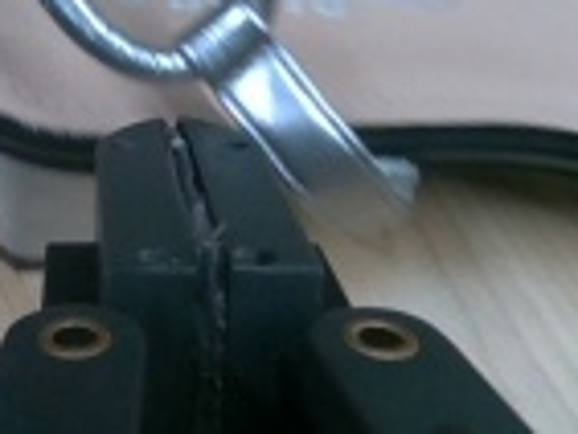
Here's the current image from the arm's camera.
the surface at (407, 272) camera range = 171mm.
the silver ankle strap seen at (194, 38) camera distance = 101mm.
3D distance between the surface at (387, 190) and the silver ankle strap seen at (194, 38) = 28mm.
